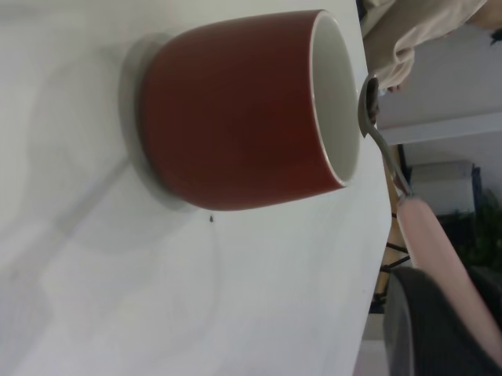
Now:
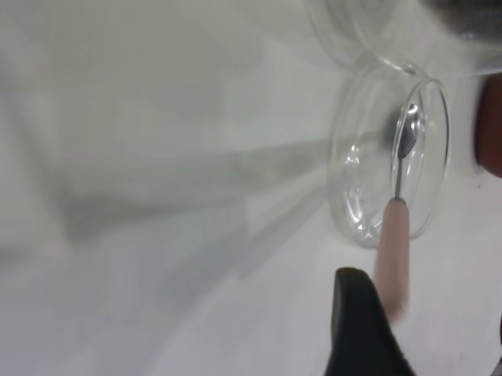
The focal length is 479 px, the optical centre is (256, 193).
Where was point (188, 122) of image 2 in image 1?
out of view
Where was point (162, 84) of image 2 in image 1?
out of view
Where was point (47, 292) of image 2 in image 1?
out of view
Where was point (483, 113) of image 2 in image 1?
[146, 126]
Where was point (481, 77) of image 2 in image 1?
[124, 68]
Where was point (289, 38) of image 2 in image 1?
out of view
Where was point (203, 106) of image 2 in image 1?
out of view
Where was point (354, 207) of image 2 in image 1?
out of view
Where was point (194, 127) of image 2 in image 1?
out of view
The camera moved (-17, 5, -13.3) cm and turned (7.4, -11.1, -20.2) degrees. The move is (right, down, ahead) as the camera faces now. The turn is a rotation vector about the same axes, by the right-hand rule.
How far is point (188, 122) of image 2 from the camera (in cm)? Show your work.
Same point in image 1: out of view, so can't triangulate
Depth ~ 14.4 cm
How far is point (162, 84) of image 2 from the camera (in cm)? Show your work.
Same point in image 1: out of view, so can't triangulate
Depth ~ 13.4 cm
